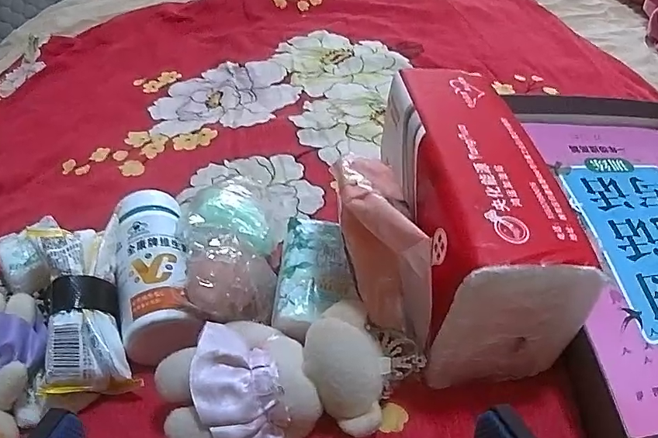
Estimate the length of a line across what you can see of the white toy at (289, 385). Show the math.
Real size ≈ 9.4 cm
Edge pixels: (176, 403), (385, 370)
Size in the image = √((385 − 176)² + (403 − 370)²) = 212 px
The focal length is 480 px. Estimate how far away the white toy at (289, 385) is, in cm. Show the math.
Depth = focal length × real size ÷ size in the image = 480 × 9.4 ÷ 212 = 21.3 cm
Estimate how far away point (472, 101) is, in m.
0.253
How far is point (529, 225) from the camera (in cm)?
18.3
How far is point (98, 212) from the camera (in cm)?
35.2
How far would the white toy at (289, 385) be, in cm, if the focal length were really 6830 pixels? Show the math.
Depth = focal length × real size ÷ size in the image = 6830 × 9.4 ÷ 212 = 302.8 cm
